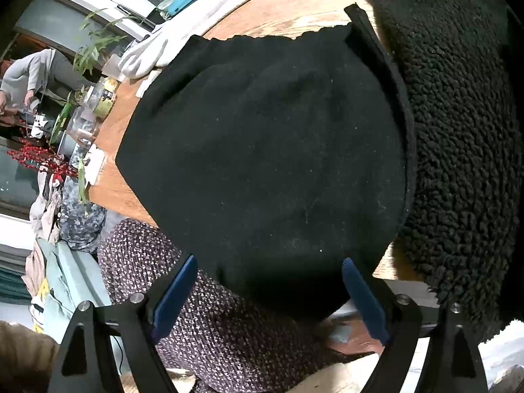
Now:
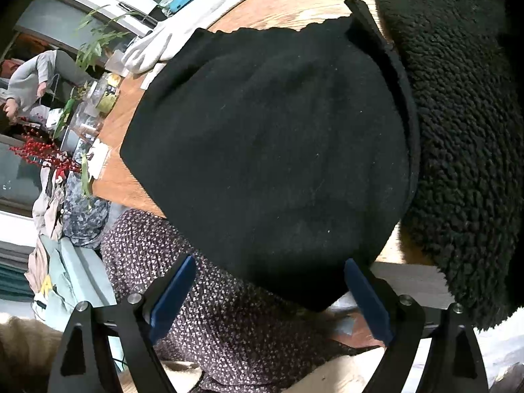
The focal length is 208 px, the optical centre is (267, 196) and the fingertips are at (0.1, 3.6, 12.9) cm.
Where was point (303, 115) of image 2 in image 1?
[301, 126]
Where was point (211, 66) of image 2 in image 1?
[208, 74]
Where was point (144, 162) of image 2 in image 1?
[140, 170]
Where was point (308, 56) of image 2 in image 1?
[305, 66]
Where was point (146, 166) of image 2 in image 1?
[142, 174]
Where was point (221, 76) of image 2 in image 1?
[218, 84]
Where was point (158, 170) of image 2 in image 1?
[154, 178]
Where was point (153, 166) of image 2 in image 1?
[149, 174]
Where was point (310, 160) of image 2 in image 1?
[307, 171]
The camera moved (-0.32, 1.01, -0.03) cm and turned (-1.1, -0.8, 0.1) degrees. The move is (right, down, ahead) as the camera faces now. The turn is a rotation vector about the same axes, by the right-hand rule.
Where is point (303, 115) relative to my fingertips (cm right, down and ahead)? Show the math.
Match in image 1: (301, 126)
Lens distortion: too large to triangulate
Depth ~ 15.8 cm
Right of the camera ~ 3.0 cm
Down from the camera ~ -6.6 cm
From the fingertips = (right, down, depth) - fingertips = (3.0, -6.6, 15.8) - (0.1, 3.6, 12.9) = (2.9, -10.2, 2.9) cm
Is that point where the fingertips would close? no
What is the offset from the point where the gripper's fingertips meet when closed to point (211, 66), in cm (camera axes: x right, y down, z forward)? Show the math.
Match in image 1: (208, 74)
Lens distortion: too large to triangulate
Depth ~ 21.5 cm
Right of the camera ~ -6.9 cm
Down from the camera ~ -16.3 cm
From the fingertips = (right, down, depth) - fingertips = (-6.9, -16.3, 21.5) - (0.1, 3.6, 12.9) = (-7.0, -19.9, 8.6) cm
Is that point where the fingertips would close? no
